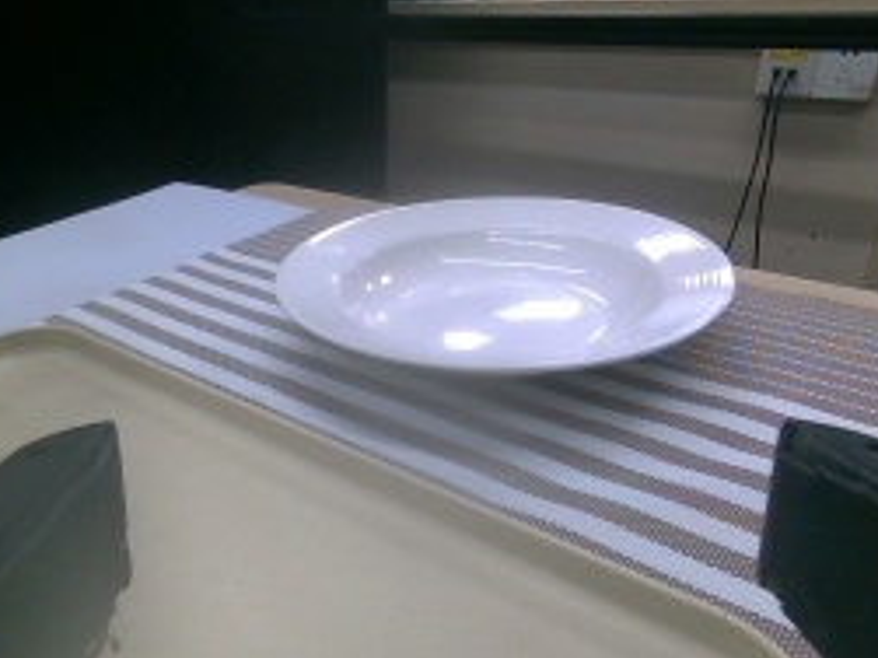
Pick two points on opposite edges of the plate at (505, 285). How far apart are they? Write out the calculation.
True span: about 20.3 cm
Edges: (278, 285), (732, 285)
Span in pixels = 732 - 278 = 454 px
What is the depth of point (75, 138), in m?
0.92
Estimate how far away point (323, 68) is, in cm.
123.3
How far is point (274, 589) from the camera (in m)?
0.23
